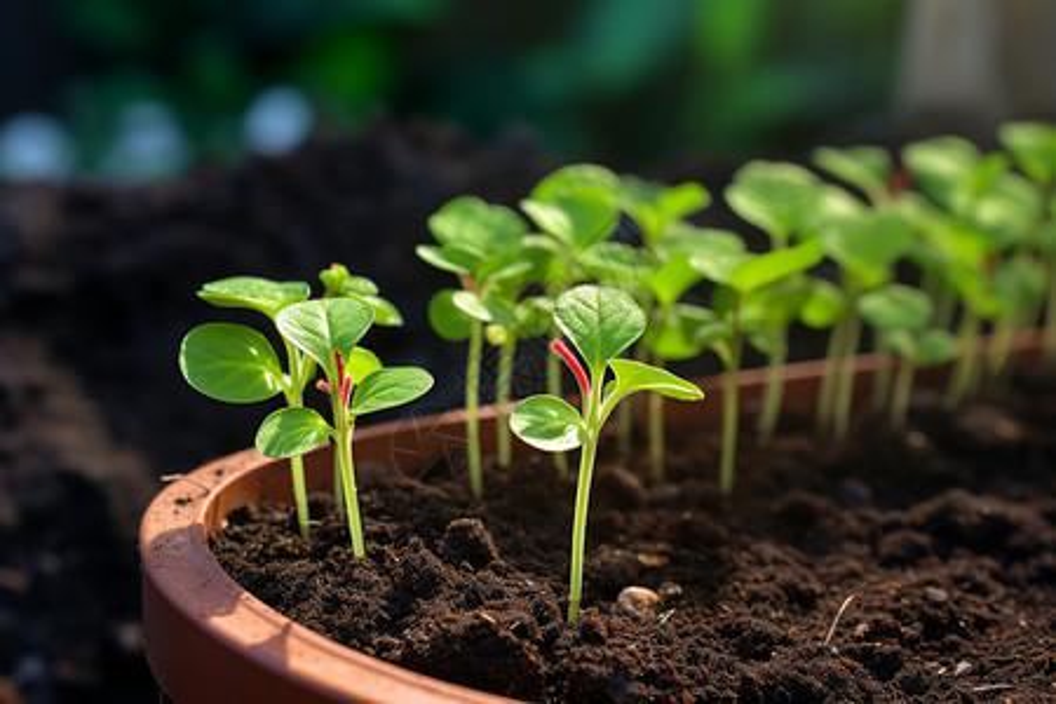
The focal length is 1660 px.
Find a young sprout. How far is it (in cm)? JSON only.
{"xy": [599, 400], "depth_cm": 32.1}
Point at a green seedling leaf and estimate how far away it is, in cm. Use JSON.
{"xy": [254, 294], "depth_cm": 32.6}
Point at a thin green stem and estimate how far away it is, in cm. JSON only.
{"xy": [583, 498], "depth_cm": 32.5}
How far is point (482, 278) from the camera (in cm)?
36.5
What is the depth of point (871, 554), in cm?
40.5
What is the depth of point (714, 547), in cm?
38.5
